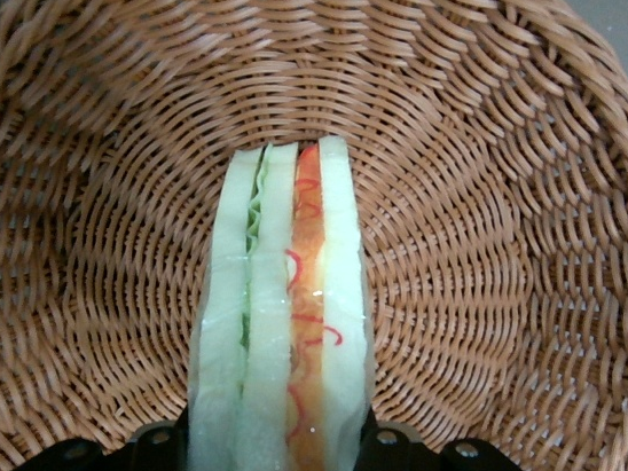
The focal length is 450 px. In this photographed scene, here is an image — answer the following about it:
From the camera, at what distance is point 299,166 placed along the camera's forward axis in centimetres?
16.5

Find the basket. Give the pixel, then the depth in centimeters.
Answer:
[499, 237], 20.2 centimeters

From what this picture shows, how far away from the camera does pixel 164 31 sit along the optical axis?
0.17 metres

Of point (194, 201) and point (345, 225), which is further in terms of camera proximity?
point (194, 201)

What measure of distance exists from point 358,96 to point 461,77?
4.3 cm

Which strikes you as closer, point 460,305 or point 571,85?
point 571,85

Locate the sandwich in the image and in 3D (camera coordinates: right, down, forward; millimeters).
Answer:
(277, 353), at (-10, 33, 123)

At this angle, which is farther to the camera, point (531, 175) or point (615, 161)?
point (531, 175)

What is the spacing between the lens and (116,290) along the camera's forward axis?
0.662ft

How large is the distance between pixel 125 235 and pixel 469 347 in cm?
16.7

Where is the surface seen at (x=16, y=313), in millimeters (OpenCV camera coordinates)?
(-126, 33, 188)

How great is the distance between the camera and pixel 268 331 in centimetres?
12.5

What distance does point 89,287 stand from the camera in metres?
0.20

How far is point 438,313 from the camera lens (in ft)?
0.67

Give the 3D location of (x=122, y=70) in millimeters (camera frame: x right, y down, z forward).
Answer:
(-76, -66, 180)

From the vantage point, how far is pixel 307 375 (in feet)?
0.39

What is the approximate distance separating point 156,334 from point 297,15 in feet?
0.49

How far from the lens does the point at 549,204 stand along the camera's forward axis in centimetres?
19.0

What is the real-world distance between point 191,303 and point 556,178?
167mm
